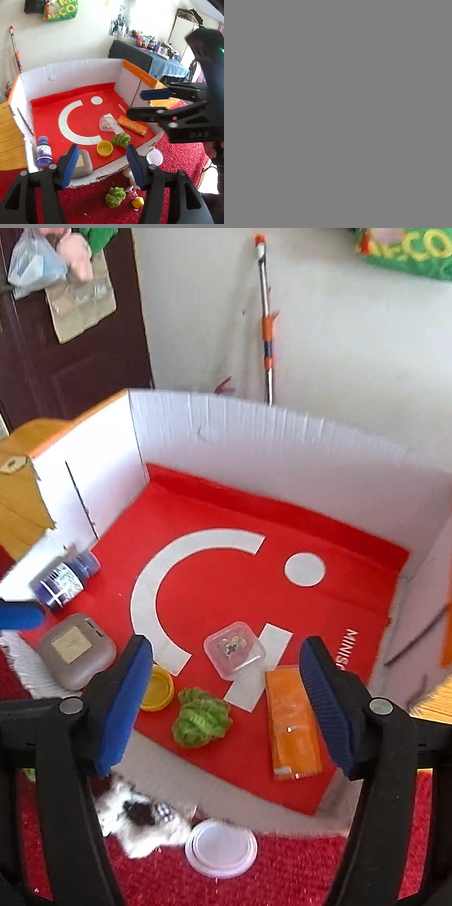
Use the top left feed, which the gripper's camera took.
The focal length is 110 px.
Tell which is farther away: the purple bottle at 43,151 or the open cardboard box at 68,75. open cardboard box
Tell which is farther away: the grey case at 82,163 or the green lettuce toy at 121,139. green lettuce toy
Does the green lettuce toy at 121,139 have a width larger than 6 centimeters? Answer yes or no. No.
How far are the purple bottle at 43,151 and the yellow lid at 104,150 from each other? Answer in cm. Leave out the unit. 11.5
